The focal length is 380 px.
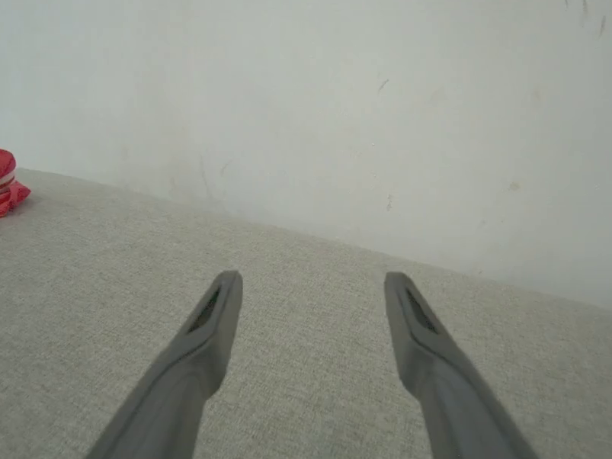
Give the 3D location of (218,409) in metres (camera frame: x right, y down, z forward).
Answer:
(-0.038, 0.078, 0.162)

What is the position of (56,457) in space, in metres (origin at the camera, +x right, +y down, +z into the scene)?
(-0.094, 0.086, 0.139)

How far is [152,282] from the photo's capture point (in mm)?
243

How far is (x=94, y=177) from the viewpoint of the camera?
62.6 centimetres

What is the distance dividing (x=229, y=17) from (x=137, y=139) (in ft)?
0.77

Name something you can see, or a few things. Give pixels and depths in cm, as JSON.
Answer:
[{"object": "pale wall", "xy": [362, 75], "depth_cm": 39.1}]

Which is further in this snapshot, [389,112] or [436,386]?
[389,112]

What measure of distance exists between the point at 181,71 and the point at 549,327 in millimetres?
472

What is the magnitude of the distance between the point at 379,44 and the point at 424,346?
361 millimetres

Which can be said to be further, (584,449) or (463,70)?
(463,70)

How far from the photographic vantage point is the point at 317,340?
20.6cm

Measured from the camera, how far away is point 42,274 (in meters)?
0.24

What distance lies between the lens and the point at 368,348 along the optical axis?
20.4 centimetres

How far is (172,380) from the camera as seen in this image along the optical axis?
0.245ft

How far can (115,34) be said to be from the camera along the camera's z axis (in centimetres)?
48.8

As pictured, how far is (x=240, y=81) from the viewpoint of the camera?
0.45m

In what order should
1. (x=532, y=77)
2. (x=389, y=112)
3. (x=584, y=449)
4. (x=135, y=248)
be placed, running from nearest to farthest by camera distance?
(x=584, y=449) → (x=135, y=248) → (x=532, y=77) → (x=389, y=112)

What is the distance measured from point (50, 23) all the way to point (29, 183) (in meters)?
0.27
